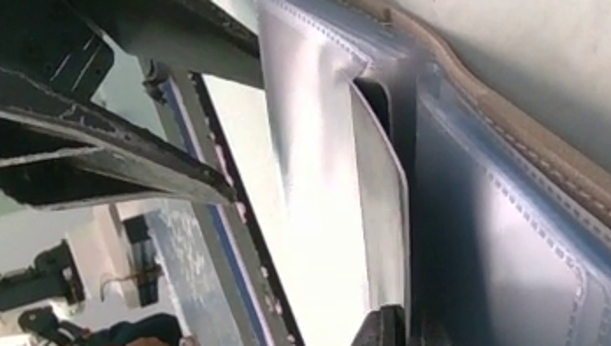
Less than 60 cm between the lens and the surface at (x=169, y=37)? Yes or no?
yes
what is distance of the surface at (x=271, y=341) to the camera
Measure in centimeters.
approximately 37.8 cm
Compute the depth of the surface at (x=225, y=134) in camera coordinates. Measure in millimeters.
approximately 346 mm
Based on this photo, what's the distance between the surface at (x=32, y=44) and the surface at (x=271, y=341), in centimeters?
approximately 19.1 cm
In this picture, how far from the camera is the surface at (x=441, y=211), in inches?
approximately 5.3 in
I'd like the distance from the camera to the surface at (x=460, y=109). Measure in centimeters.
approximately 12.8 cm
